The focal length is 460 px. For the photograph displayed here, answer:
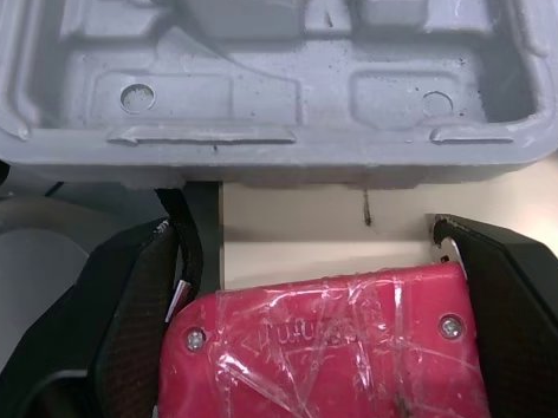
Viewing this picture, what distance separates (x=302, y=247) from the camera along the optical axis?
0.108 meters

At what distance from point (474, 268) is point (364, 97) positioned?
0.153 ft

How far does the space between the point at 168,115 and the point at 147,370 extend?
2.26 inches

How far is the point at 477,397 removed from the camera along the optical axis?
82mm

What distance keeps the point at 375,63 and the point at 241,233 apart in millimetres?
53

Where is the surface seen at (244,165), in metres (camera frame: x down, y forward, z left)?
(-0.008, 0.086, 0.007)

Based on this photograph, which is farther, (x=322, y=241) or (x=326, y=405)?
(x=322, y=241)

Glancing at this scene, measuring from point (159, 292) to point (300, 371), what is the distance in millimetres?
30

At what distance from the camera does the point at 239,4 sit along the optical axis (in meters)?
0.102

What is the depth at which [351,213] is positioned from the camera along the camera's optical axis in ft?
0.362

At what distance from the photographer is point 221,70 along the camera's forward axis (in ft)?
0.364

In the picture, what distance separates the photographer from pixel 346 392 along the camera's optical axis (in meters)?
0.081

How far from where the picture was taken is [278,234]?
10.8 centimetres

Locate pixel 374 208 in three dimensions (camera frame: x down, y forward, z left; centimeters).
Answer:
(0.0, 11.1, -2.3)

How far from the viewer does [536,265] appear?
0.251 feet

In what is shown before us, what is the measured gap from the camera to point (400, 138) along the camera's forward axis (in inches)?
3.45

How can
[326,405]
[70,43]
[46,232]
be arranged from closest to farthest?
1. [326,405]
2. [70,43]
3. [46,232]

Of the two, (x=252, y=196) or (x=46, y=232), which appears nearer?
(x=252, y=196)

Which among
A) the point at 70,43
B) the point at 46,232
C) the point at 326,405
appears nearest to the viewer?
the point at 326,405

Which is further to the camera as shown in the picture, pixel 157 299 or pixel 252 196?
pixel 252 196

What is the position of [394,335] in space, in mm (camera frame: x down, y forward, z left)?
(23, 85, -21)

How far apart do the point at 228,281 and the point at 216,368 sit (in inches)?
1.03

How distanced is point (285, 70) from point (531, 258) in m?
0.067
